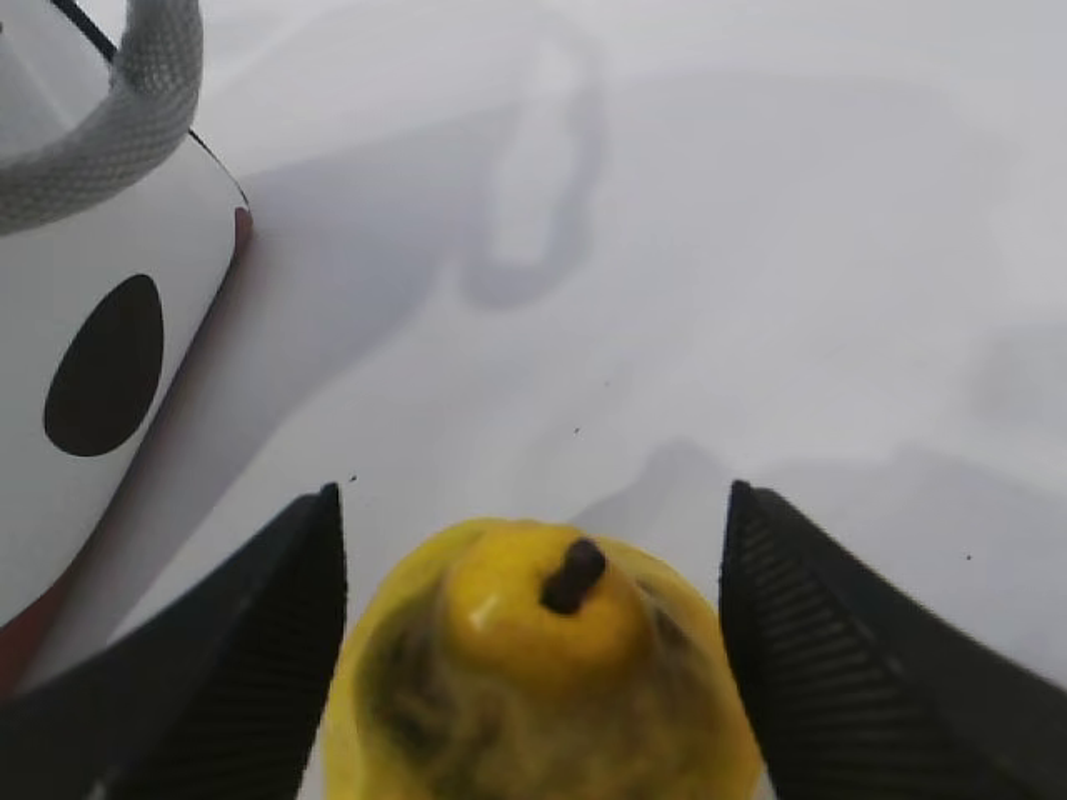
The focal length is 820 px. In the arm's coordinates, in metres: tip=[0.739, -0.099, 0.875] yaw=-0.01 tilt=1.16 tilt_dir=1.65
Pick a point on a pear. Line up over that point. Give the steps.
Pear: at (542, 674)
Where the gripper would land: (589, 702)
Gap right in the picture: about 0.004 m
Gap up in the picture: about -0.027 m (measured parallel to the ground, though from here the point appears above the landing spot)
Picture right, in the arm's axes = (cos(yaw), sin(yaw)) = (cos(-0.01), sin(-0.01)) = (1.000, -0.010)
Picture up, in the arm's axes = (-sin(yaw), cos(yaw)) = (0.010, 1.000)
Move = gap right * picture right + gap up * picture up = 0.004 * (1.000, -0.010) + (-0.027) * (0.010, 1.000) = (0.004, -0.027) m
New position = tip + move = (0.739, -0.099) + (0.004, -0.027) = (0.743, -0.126) m
Length of the move = sqrt(0.004^2 + (-0.027)^2) = 0.027 m
Already lined up (within 0.02 m)? 0.027 >= 0.02, so no
